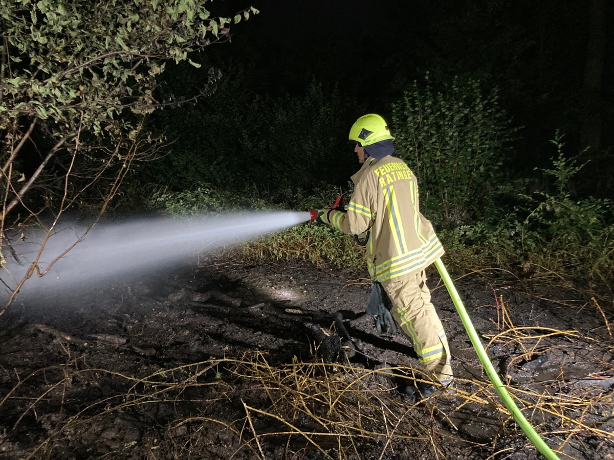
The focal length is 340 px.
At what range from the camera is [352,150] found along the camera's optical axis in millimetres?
8633

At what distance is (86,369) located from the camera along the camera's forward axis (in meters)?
2.61

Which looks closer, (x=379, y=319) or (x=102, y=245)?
(x=379, y=319)

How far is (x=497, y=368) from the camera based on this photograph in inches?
109

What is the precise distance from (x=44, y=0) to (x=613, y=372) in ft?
15.1

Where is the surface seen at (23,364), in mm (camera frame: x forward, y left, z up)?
(2770, 2280, -1081)

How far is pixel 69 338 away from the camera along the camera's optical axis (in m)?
3.11

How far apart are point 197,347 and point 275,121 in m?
6.40

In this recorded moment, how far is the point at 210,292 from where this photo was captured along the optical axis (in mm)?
4398

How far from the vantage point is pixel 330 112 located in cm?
834

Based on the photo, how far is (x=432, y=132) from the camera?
17.9 feet

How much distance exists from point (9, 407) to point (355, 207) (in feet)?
8.90

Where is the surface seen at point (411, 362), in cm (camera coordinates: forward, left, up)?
(287, -87, -110)

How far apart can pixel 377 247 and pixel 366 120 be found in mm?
974

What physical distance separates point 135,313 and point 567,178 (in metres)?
5.64

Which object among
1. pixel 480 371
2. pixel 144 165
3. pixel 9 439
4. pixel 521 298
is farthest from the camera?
pixel 144 165

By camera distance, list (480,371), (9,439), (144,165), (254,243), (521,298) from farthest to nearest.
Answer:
(144,165)
(254,243)
(521,298)
(480,371)
(9,439)

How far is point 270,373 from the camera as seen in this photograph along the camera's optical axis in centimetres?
256

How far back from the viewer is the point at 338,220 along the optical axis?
8.86ft

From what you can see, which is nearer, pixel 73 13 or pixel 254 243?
pixel 73 13

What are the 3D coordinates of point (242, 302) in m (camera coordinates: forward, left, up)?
(4.10, 0.77, -0.87)

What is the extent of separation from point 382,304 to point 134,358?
2.12m
